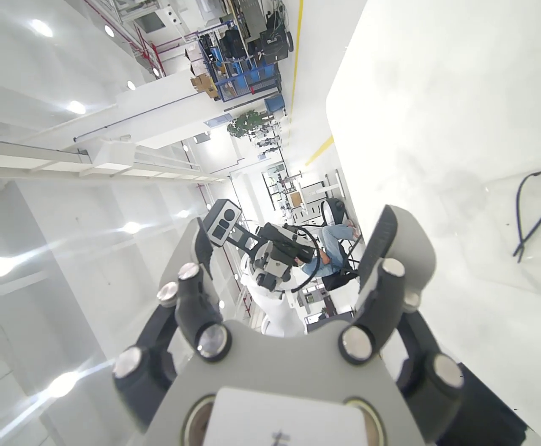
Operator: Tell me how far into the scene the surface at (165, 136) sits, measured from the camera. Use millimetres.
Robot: 4788 millimetres
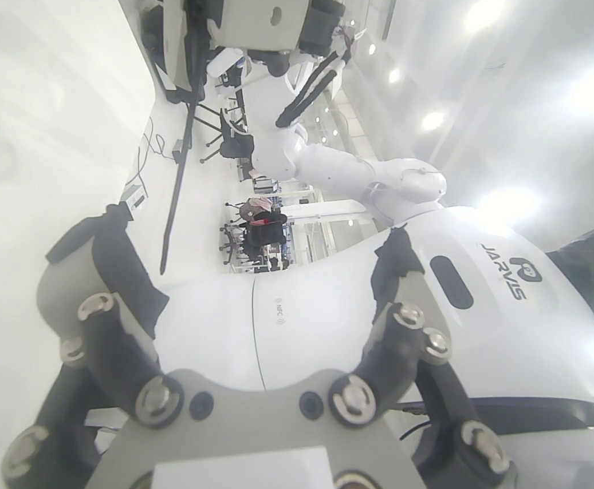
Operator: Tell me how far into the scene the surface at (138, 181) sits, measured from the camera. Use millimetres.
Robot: 1571 millimetres
